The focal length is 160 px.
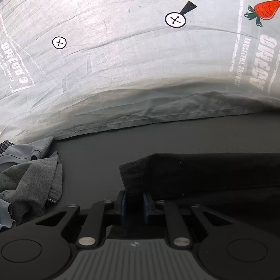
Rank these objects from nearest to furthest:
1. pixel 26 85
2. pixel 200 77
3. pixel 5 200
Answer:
1. pixel 5 200
2. pixel 200 77
3. pixel 26 85

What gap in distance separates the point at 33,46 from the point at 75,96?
0.142 metres

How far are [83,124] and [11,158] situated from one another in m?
0.170

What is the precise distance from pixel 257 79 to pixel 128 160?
243 mm

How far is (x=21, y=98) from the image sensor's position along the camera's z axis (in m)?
0.306

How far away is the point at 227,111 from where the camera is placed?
0.223 m

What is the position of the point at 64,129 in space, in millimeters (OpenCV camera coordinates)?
(-177, -29, 352)

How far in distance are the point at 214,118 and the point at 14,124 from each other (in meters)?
0.487

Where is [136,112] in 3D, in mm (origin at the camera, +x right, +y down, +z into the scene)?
(-6, -48, 283)

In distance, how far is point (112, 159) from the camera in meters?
0.238

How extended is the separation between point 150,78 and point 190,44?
88mm

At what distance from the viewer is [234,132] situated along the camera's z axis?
195mm

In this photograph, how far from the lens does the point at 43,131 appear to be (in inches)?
14.83

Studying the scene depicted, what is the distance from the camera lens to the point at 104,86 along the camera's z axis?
0.279m

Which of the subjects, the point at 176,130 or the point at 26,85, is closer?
the point at 176,130

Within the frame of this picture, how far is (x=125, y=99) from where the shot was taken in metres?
0.289

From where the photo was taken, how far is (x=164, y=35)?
0.632 ft

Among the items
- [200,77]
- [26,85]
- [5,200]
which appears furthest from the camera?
[26,85]

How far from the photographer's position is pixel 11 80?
0.874 ft

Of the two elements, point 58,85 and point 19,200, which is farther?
point 58,85

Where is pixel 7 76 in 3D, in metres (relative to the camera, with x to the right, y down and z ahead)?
(-0.297, -0.157, 0.257)

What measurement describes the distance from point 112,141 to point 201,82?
0.584ft

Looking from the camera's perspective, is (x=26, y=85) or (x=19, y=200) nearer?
(x=19, y=200)
